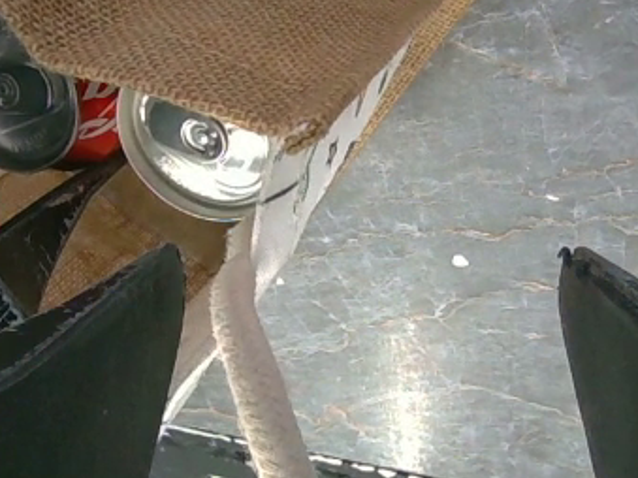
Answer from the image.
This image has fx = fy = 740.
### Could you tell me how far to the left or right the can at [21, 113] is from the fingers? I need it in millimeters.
For the can at [21, 113]: 106 mm to the left.

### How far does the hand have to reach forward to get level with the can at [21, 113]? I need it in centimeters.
7.7 cm from the fingertips.

